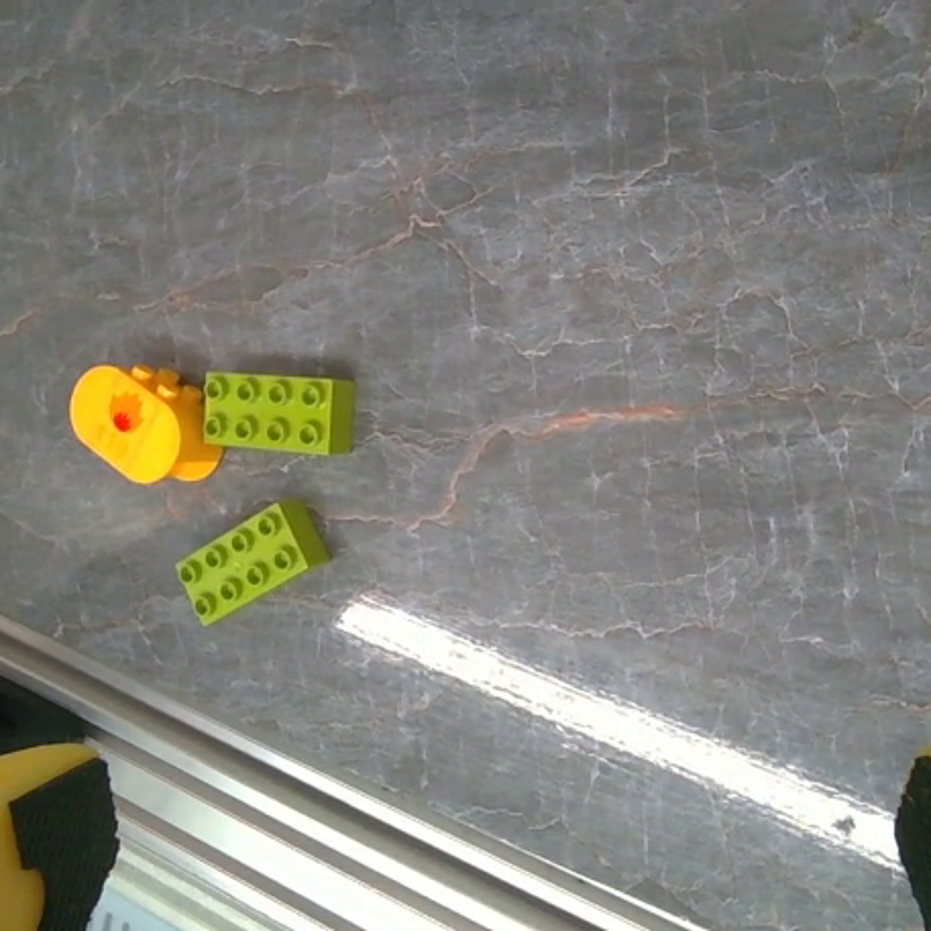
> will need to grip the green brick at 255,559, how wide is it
about 3.1 centimeters
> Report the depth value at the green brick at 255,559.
about 34.5 centimeters
